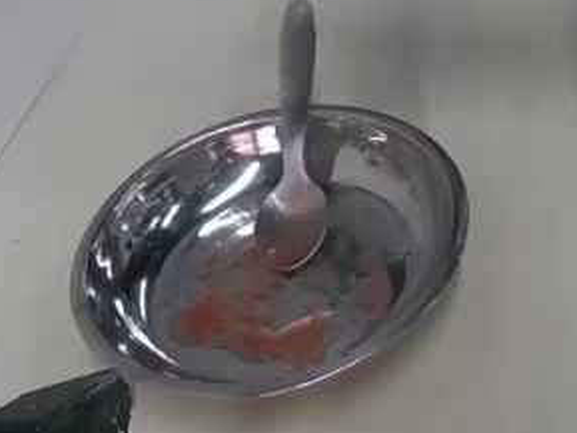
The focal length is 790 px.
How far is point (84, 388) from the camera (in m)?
0.088
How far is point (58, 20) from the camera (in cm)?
46.7
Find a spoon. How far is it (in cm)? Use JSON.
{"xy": [292, 214], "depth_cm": 30.1}
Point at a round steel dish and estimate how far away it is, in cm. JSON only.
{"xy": [176, 304], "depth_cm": 28.7}
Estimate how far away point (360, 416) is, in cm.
24.3
